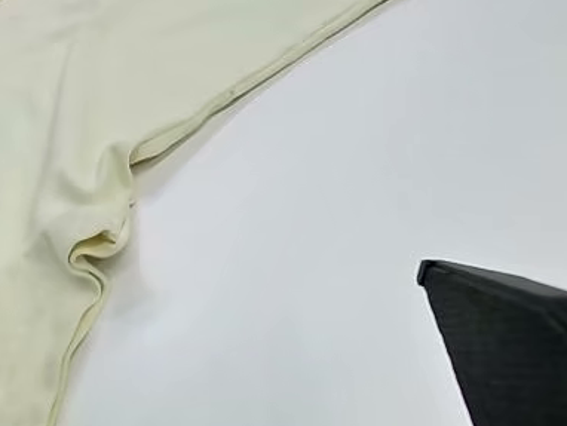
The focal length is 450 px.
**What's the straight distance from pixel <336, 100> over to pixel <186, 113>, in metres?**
0.080

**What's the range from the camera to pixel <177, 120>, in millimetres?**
242

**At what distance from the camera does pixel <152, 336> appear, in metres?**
0.164

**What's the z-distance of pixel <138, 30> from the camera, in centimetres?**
30.7

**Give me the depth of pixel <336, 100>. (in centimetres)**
24.9

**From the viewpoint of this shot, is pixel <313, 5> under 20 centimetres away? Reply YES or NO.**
NO

